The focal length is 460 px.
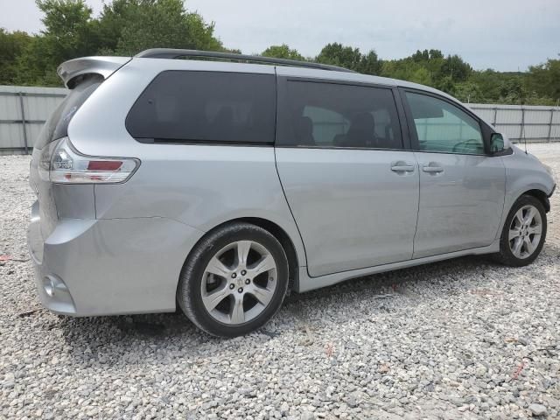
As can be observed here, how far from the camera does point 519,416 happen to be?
2.30 meters

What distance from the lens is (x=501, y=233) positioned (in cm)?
437

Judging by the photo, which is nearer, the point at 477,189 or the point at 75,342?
the point at 75,342

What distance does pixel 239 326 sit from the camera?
297 cm

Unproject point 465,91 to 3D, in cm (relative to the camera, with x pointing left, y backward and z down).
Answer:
(-2245, -5588, -1432)

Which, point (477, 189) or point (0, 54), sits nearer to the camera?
point (477, 189)

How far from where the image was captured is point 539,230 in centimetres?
464

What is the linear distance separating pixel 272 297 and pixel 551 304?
225 cm

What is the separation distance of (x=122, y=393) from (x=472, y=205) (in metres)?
3.11

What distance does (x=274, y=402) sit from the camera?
2.38 m

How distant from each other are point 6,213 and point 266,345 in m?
5.60

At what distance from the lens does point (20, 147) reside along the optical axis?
17.3 metres

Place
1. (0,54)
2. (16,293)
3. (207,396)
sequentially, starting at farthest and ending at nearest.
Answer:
(0,54), (16,293), (207,396)

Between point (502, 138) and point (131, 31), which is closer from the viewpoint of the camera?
point (502, 138)

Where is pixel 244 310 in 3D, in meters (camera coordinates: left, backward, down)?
(0.24, -3.07, 0.66)

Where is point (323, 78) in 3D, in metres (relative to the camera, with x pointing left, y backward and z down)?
(-0.32, -3.37, -0.96)

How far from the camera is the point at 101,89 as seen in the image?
8.69 feet

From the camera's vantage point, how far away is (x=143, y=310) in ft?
8.86

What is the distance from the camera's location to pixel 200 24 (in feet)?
175

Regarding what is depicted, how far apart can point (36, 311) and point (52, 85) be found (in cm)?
3841

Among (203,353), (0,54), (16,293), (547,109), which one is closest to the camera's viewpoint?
(203,353)

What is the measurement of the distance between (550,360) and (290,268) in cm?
170

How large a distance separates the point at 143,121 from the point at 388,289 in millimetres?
2459
